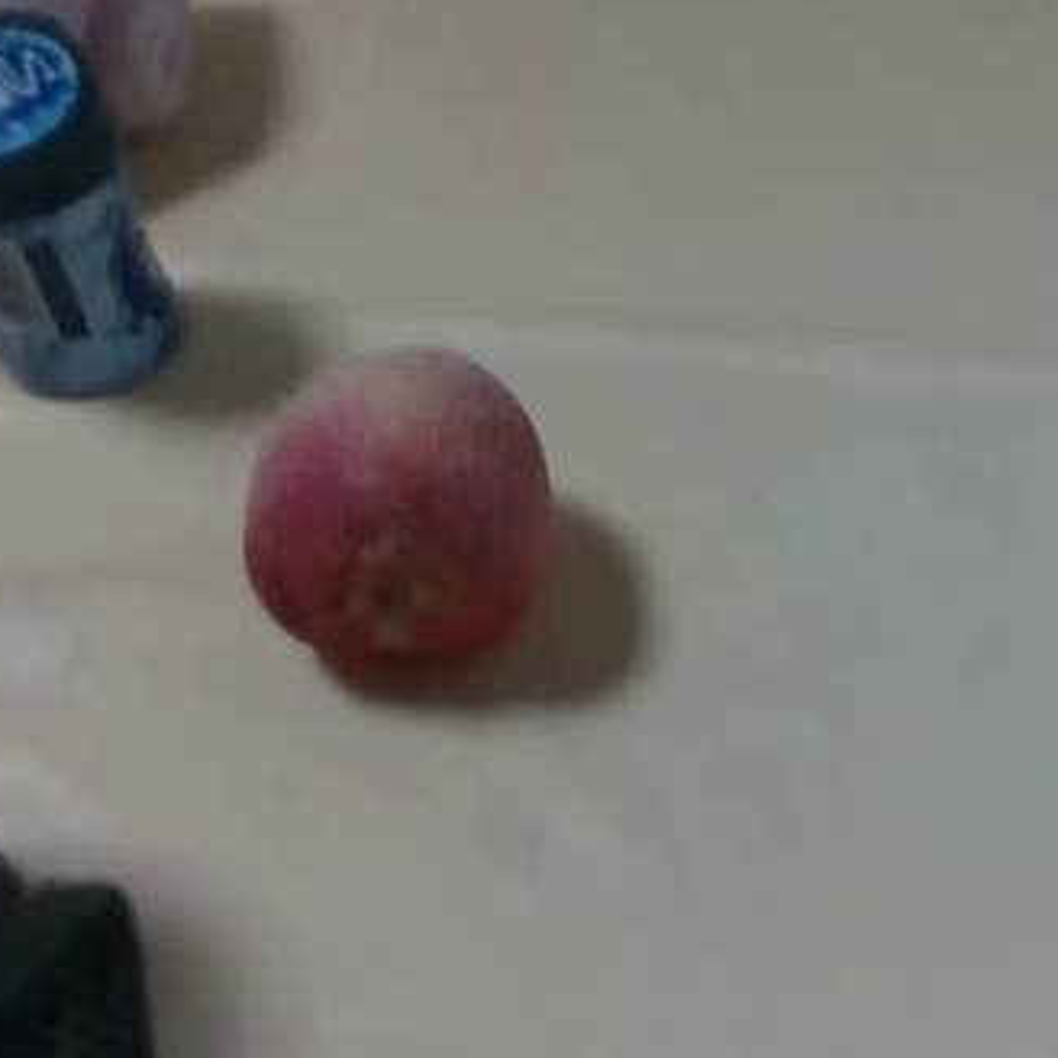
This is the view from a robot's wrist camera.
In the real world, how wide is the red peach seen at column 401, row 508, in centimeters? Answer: 7 cm
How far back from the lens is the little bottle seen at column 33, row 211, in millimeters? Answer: 465 mm
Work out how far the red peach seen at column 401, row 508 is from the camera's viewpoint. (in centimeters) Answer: 41 cm
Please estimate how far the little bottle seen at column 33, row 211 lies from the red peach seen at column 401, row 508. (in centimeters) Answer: 13 cm
